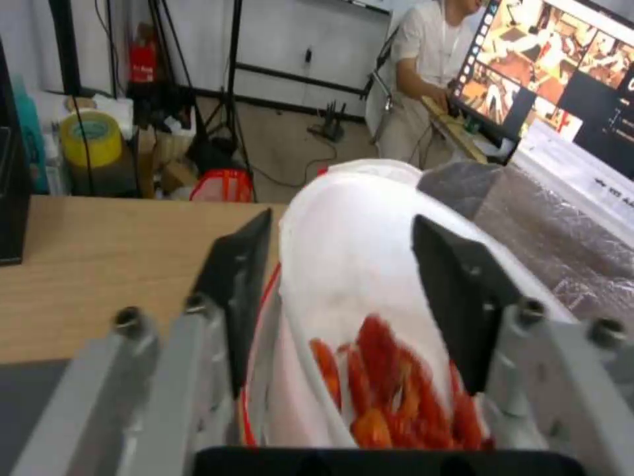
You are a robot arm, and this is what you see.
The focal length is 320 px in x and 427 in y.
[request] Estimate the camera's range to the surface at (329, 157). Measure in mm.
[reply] 2765 mm
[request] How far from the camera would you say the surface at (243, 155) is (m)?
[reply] 2.286 m
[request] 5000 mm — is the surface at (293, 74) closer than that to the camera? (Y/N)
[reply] Y
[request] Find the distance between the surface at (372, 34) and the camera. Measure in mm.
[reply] 3006 mm
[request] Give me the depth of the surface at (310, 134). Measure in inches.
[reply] 115.2 in
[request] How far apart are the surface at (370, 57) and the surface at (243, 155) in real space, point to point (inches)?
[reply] 62.8 in
